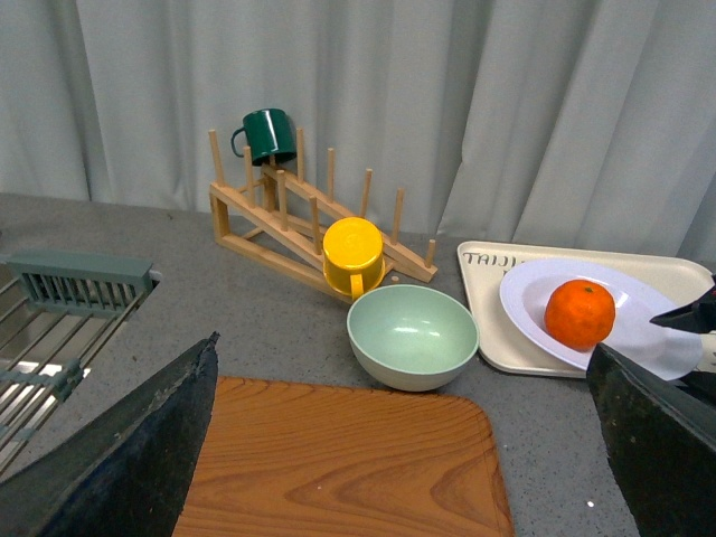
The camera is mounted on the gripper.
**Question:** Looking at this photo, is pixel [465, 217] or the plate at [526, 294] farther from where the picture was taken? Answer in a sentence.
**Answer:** It's pixel [465, 217].

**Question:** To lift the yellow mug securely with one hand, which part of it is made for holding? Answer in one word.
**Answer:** Handle

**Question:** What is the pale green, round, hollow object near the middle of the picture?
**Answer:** A bowl

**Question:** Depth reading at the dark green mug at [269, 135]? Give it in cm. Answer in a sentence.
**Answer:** Its depth is about 66.3 cm.

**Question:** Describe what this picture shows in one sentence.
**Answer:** A grey countertop in front of a pale curtain holds a wooden rack with a green mug and a yellow mug on it, a pale green bowl, a wooden board, a metal-rod rack at the left, and an orange on a plate in a cream tray, with dark gripper fingers at the edges.

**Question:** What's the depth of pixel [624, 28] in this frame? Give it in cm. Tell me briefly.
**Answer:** Roughly 55.4 cm from the viewpoint.

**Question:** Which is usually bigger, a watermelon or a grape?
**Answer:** A watermelon is usually much bigger than a grape.

